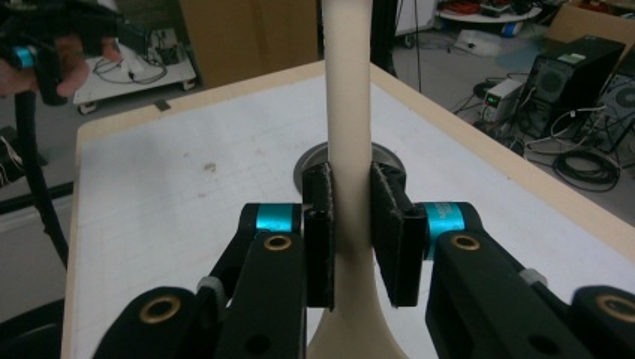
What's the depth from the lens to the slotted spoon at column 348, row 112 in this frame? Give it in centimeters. 8.8 centimeters
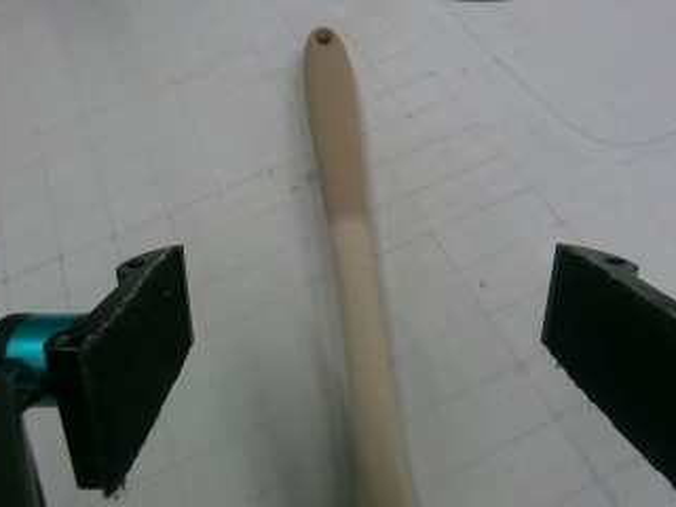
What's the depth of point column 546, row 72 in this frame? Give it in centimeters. 22.3 centimeters
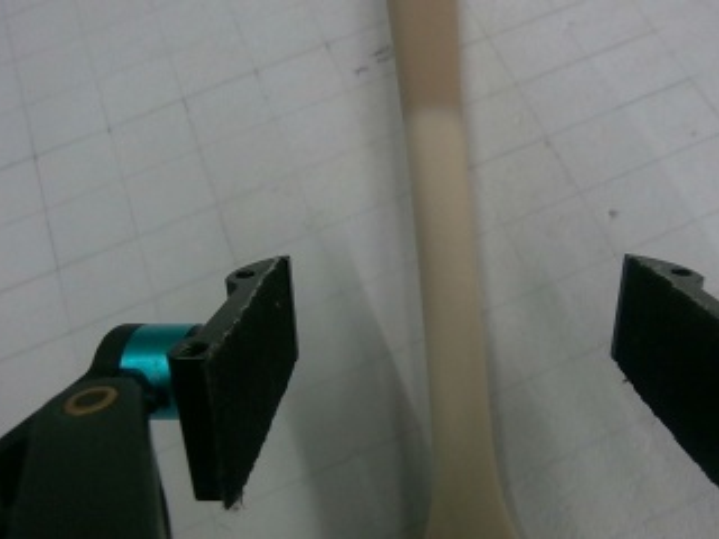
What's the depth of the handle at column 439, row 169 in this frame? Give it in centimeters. 13.3 centimeters
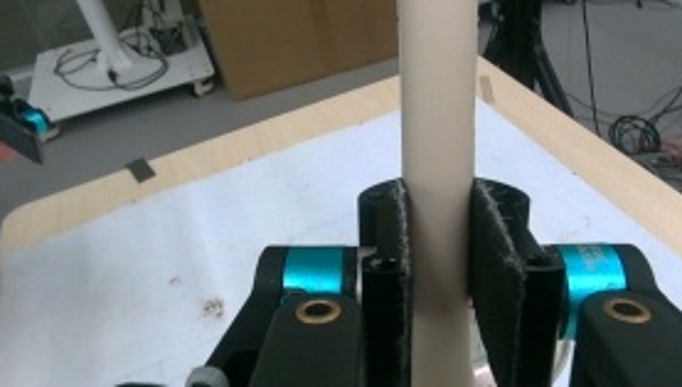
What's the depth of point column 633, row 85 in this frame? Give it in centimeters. 173.3 centimeters
